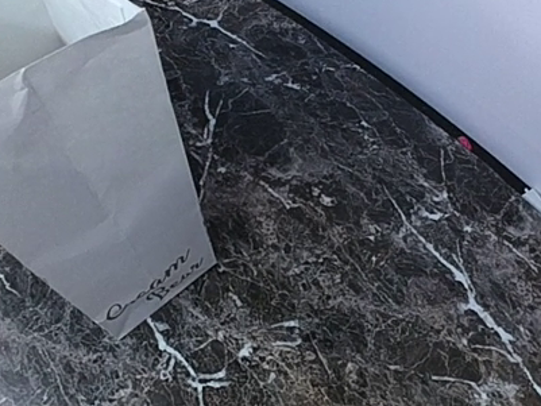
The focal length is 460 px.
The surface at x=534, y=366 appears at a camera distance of 357 millimeters.
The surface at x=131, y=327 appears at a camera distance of 371 millimeters.
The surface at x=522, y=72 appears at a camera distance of 402 millimeters.
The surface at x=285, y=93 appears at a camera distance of 519 millimeters.
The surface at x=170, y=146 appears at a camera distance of 247 millimeters.
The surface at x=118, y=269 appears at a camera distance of 294 millimeters.
